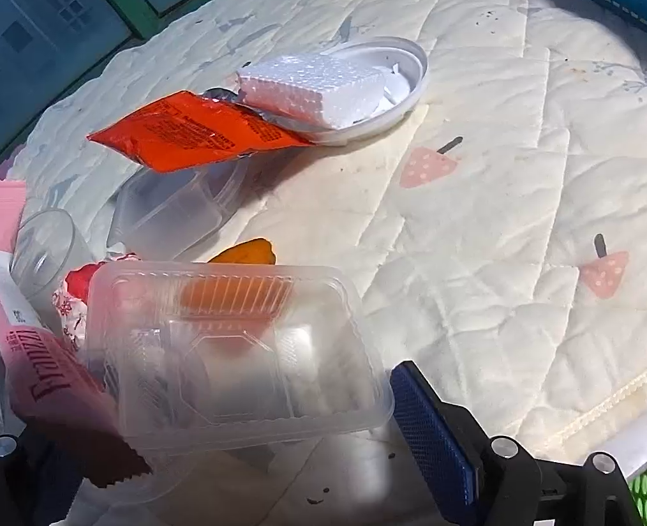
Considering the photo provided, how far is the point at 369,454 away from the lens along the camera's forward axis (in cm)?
11.7

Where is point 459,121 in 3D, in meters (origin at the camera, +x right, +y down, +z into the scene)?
(0.071, -0.070, 0.182)

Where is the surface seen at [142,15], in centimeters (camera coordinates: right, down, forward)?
(-29.2, -43.2, 52.8)

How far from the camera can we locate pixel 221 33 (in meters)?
0.393

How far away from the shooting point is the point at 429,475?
8.5 centimetres

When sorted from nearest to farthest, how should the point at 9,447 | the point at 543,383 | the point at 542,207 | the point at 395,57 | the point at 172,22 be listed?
the point at 9,447 < the point at 543,383 < the point at 542,207 < the point at 395,57 < the point at 172,22

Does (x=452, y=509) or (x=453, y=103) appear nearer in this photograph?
(x=452, y=509)

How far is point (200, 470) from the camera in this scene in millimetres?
132

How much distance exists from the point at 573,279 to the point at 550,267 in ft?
0.034

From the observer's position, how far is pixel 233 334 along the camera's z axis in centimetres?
13.6

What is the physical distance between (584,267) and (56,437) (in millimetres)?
166

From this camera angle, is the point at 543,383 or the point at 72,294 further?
the point at 72,294

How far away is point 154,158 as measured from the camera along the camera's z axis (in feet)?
0.452

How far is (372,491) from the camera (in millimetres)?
110

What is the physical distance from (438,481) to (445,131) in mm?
157

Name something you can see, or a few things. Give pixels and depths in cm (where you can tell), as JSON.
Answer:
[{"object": "foam block", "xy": [339, 90], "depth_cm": 16.6}, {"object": "clear plastic clamshell tray", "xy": [238, 351]}, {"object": "orange wrapper", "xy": [186, 137], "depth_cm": 15.9}]

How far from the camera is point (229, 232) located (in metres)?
0.201

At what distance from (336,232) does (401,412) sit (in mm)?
89
